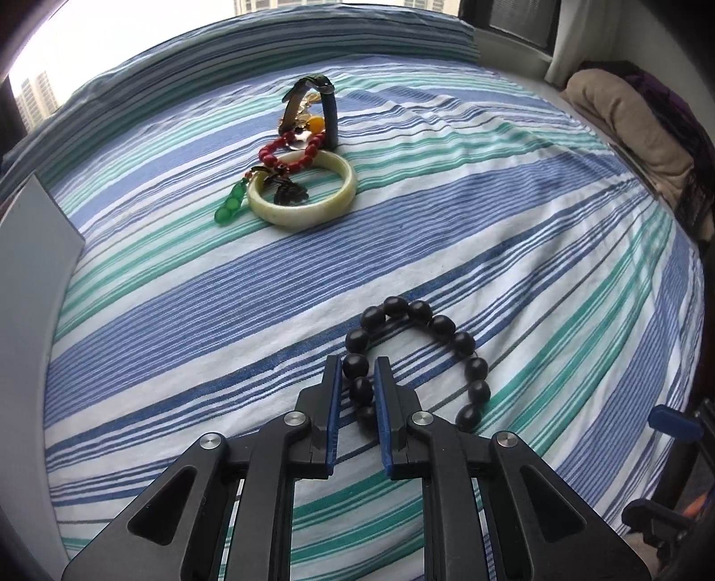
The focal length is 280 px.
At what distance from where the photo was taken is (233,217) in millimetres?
176

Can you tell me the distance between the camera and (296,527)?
0.296ft

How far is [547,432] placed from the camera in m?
0.109

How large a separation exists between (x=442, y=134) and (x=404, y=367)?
237mm

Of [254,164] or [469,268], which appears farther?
[254,164]

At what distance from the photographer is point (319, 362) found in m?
0.130

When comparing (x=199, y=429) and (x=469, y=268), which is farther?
(x=469, y=268)

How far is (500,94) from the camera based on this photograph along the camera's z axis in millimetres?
353

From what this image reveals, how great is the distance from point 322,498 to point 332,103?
24.9 centimetres

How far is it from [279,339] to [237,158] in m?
0.181

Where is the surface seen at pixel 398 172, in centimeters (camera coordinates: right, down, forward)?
(3.4, -9.7, 20.1)

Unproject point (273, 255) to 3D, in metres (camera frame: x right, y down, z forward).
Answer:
(-0.049, -0.024, 0.160)

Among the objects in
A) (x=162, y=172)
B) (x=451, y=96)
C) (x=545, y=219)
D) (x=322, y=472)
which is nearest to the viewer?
(x=322, y=472)

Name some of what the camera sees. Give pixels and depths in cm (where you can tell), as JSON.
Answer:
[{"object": "grey box", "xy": [36, 250]}, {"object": "black bead bracelet", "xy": [420, 353]}, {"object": "striped bedspread", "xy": [536, 224], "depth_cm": 18.2}]

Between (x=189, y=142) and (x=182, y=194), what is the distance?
10.9 cm

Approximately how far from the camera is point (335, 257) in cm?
15.9

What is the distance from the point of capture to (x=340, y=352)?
132 mm

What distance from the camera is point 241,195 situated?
0.574 feet
